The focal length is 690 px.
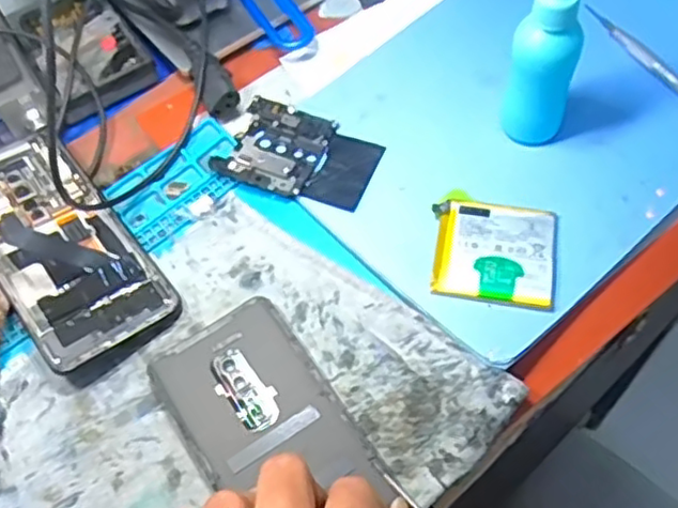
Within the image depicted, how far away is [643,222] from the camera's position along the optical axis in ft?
1.235

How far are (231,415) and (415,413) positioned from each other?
0.090m

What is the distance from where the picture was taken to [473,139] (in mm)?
414

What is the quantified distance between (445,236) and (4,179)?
25.9 cm

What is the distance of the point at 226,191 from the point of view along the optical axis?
1.334 feet

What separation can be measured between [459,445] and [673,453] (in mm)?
1056

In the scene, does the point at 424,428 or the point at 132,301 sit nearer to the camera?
the point at 424,428

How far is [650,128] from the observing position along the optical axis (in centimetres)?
40.9

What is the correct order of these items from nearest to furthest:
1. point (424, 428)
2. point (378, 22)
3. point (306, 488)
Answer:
point (306, 488), point (424, 428), point (378, 22)

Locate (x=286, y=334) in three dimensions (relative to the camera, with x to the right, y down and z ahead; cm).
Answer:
(-2.7, 4.1, 35.7)

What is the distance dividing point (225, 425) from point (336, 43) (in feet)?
0.879

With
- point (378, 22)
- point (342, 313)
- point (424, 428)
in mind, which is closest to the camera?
point (424, 428)

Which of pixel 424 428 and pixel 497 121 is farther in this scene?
pixel 497 121

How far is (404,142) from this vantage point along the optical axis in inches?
16.39

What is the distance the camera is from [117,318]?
361mm

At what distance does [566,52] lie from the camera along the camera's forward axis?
353mm

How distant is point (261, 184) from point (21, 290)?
0.467 ft

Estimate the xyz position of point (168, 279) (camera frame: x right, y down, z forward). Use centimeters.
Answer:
(-9.5, 1.4, 38.5)

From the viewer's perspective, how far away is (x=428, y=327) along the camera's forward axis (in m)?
0.349

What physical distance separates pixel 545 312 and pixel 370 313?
89mm

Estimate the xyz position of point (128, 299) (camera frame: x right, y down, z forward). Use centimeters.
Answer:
(-11.2, 2.4, 36.7)

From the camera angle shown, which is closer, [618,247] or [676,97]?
[618,247]

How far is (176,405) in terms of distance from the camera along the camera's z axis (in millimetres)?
339
